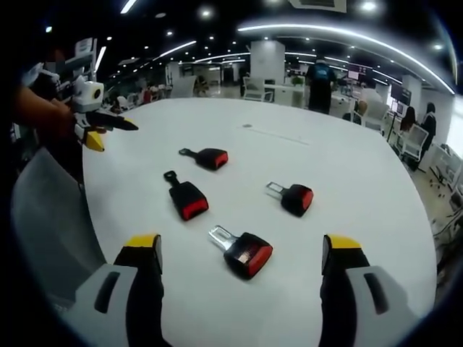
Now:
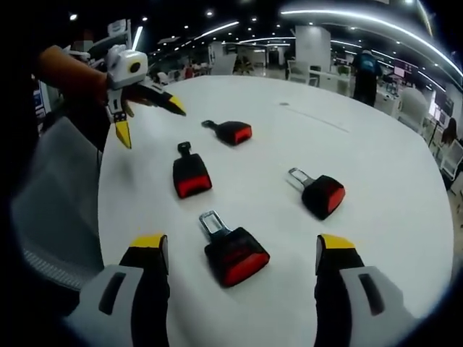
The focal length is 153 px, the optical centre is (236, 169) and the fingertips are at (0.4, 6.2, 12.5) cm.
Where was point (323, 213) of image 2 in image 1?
[300, 212]
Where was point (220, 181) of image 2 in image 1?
[213, 201]
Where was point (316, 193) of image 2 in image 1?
[292, 198]
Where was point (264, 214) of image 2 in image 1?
[256, 221]
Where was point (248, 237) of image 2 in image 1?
[255, 238]
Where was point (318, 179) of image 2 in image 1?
[291, 188]
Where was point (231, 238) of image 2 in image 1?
[242, 241]
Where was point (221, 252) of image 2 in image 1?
[238, 253]
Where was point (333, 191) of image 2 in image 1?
[304, 194]
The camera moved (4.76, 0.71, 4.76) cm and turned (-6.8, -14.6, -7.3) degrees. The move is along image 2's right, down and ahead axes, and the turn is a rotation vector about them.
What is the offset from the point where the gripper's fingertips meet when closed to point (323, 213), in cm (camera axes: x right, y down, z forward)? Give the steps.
Match in image 1: (300, 212)
Lens distortion: too large to triangulate
Depth ~ 15.9 cm
Right of the camera ~ 10.7 cm
Down from the camera ~ 5.3 cm
Offset = (right, down, depth) - fingertips = (10.7, 5.3, 15.9) - (0.4, 6.2, 12.5) = (10.3, -0.9, 3.4) cm
Between the fingers? no
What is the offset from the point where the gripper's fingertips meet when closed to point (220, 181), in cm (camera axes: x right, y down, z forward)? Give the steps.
Match in image 1: (213, 201)
Lens distortion: small
Without the rotation = (213, 201) rotated by (6.8, 14.6, 7.3) degrees = (250, 182)
Parallax in x = 250 - 220 = 30 px
Pixels from centre = 250 - 236 = 14 px
Depth = (focal length * move right - pixels from centre * move ahead) / parallax = (153 * 4.76 - 14 * 4.76) / 30 = (728.28 - 66.64) / 30 = 661.64 / 30 = 22.1 cm
Right of the camera = (x - centre x) * depth / focal length = (220 - 236) * 22.1 / 153 = -2.3 cm
Down from the camera = (y - centre y) * depth / focal length = (181 - 169) * 22.1 / 153 = 1.7 cm
Offset = (right, down, depth) - fingertips = (-2.3, 1.7, 22.1) - (0.4, 6.2, 12.5) = (-2.7, -4.5, 9.6) cm
Between the fingers? no
